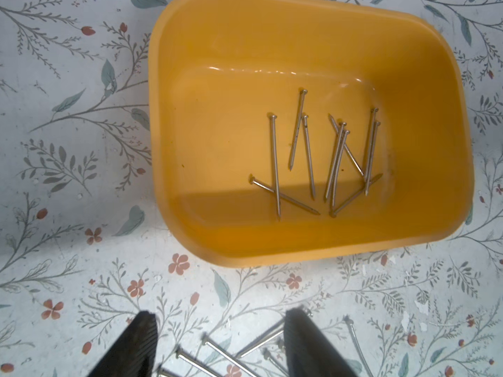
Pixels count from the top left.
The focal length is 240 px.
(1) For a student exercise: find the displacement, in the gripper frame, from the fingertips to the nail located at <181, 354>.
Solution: Left: 28 millimetres, then down: 104 millimetres, then forward: 48 millimetres.
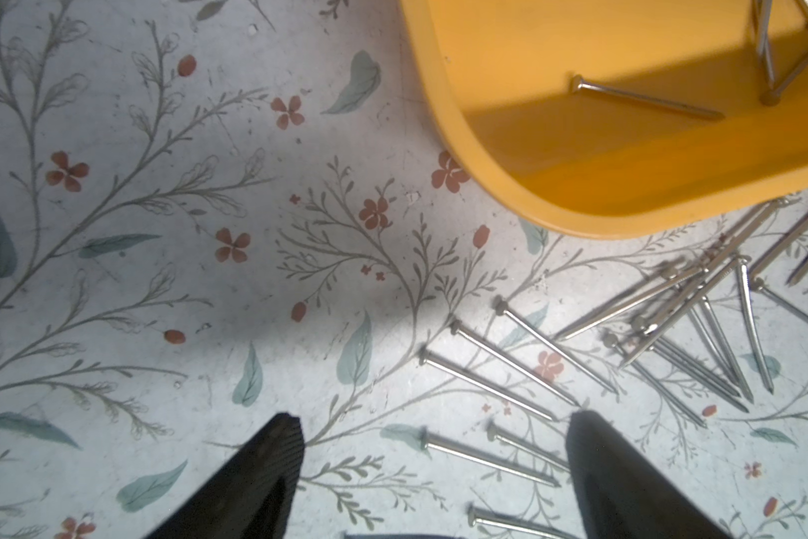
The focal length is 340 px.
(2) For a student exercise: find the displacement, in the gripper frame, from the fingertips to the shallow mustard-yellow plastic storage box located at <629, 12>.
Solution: Right: 83 millimetres, then up: 103 millimetres, then forward: 102 millimetres.
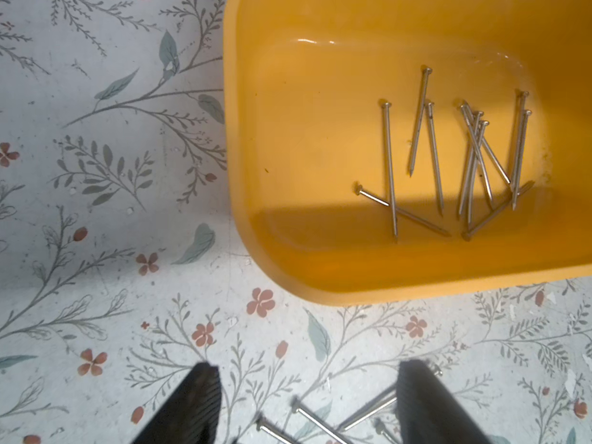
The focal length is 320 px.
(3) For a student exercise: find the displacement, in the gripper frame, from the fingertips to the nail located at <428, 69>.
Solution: Right: 88 millimetres, then up: 58 millimetres, then forward: 179 millimetres.
